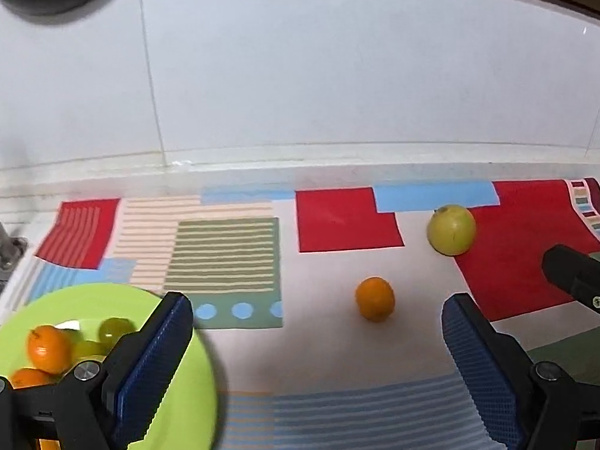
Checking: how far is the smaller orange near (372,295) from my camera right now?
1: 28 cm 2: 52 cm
1
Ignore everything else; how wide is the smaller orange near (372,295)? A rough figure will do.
3 cm
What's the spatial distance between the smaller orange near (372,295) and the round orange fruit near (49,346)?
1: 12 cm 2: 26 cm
2
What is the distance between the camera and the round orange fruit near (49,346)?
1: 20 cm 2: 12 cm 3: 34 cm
1
